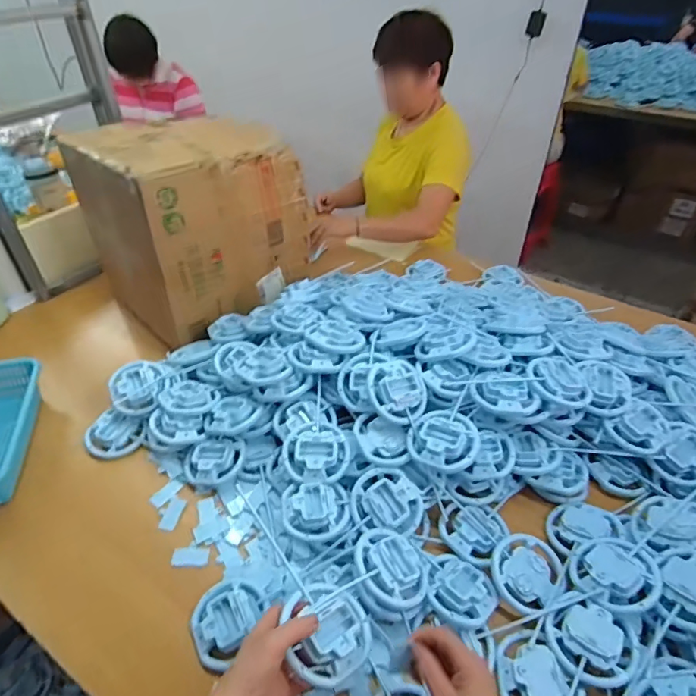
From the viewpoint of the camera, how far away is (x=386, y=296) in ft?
3.129

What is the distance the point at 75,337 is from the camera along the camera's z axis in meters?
1.238

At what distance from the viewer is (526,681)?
58.3cm

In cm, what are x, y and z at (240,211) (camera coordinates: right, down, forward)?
(-21.5, -27.2, 96.3)

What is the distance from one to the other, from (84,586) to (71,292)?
79.0 centimetres

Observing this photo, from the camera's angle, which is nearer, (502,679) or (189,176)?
(502,679)

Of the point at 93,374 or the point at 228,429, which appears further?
the point at 93,374

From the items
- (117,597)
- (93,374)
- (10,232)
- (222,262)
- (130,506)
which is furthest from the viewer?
(93,374)

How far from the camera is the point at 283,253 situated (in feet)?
3.574

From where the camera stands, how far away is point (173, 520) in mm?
757

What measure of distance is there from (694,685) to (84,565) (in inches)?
31.29

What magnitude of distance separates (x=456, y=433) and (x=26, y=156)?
2200 mm

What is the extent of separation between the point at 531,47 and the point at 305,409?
1797 mm

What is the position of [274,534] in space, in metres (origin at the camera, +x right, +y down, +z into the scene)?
(-0.113, 0.287, 0.743)

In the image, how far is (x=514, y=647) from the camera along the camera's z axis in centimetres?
62.8

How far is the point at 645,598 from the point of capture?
637 mm

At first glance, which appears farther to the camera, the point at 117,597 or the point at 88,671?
the point at 117,597

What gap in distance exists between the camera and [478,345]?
0.817 meters

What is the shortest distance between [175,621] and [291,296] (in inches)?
23.62

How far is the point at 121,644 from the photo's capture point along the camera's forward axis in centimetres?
61.6

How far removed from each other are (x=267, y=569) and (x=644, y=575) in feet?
1.670

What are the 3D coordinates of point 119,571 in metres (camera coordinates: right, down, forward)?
(-0.326, 0.319, 0.687)

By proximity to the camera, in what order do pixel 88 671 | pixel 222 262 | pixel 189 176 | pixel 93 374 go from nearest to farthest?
pixel 88 671 → pixel 189 176 → pixel 222 262 → pixel 93 374
